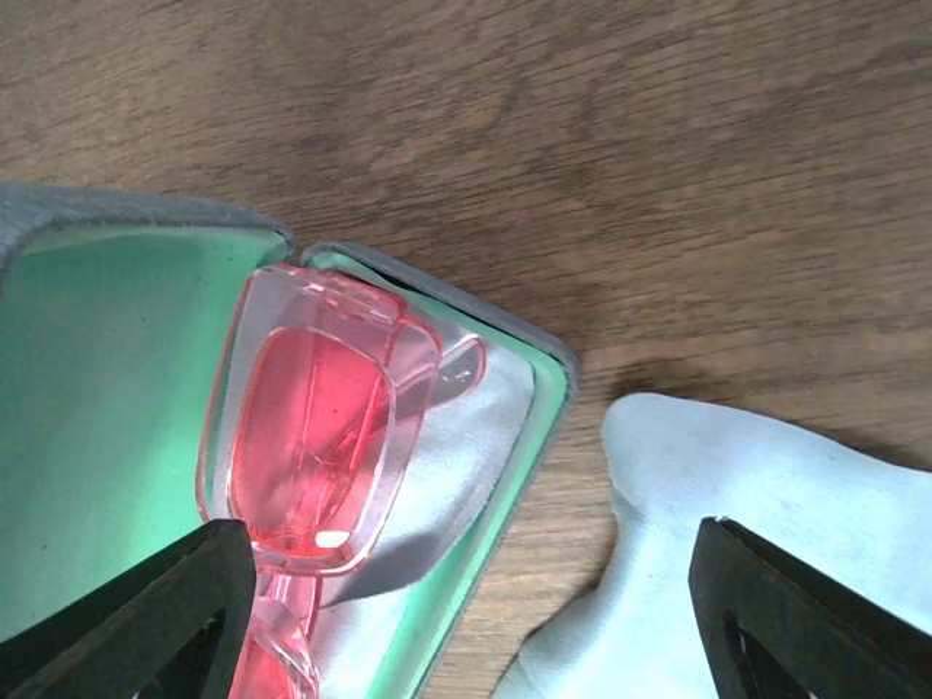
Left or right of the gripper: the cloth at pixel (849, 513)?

right

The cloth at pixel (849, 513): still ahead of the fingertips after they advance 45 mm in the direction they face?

no

